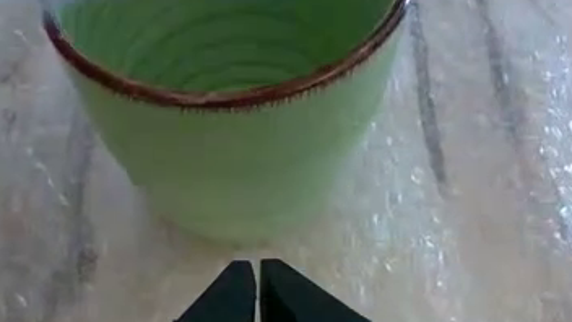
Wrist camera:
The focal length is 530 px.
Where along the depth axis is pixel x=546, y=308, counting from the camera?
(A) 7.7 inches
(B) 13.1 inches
A

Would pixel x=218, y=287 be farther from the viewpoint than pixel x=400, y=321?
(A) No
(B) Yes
A

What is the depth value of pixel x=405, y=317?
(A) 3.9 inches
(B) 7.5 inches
B

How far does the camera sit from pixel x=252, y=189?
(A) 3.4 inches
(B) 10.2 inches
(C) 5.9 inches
C

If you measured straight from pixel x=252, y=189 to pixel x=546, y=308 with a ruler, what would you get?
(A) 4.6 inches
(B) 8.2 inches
A

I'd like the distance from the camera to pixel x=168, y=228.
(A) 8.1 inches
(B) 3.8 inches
A

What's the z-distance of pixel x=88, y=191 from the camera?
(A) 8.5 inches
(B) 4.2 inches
A

